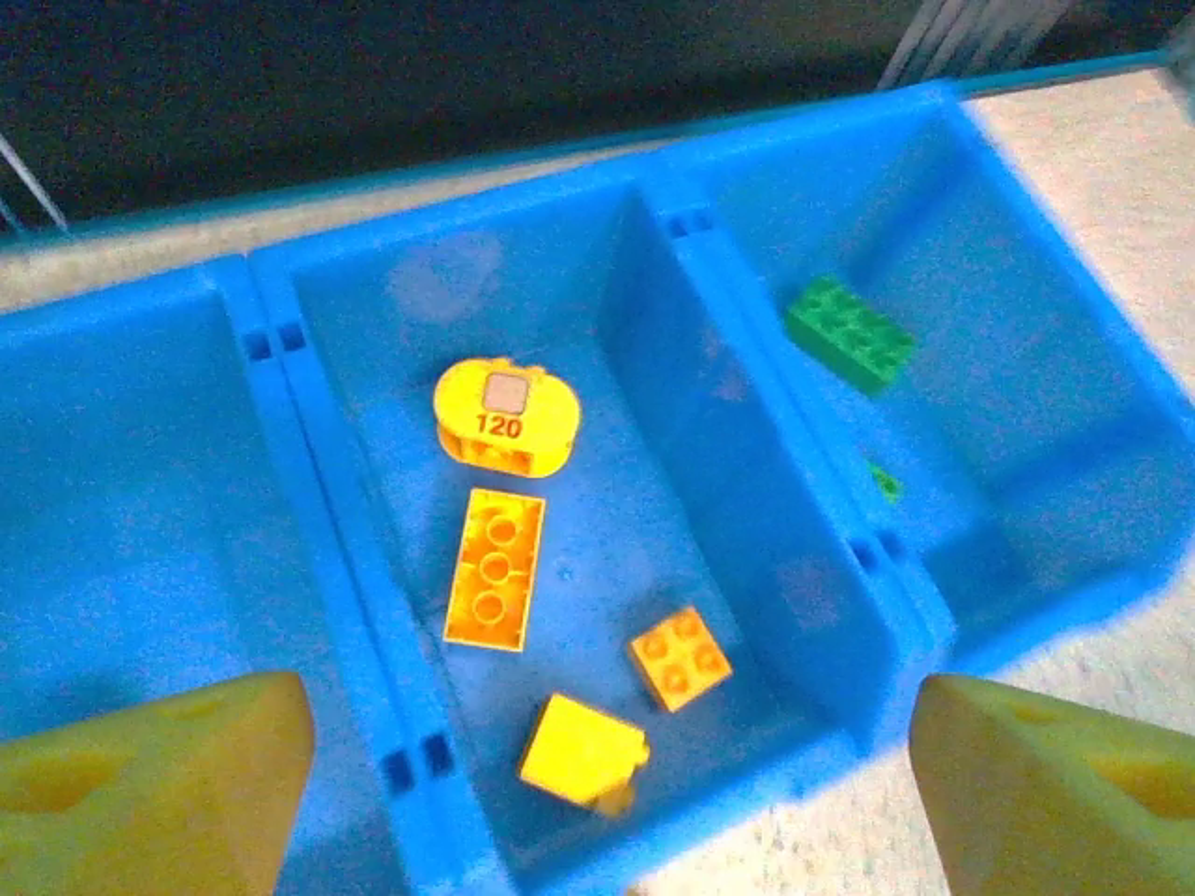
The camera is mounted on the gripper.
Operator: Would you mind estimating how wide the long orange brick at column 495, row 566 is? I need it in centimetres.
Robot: It's about 3.2 cm across.
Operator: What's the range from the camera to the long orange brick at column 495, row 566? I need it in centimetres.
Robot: Somewhere near 29.8 cm.
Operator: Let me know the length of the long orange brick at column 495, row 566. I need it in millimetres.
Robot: Around 63 mm long.
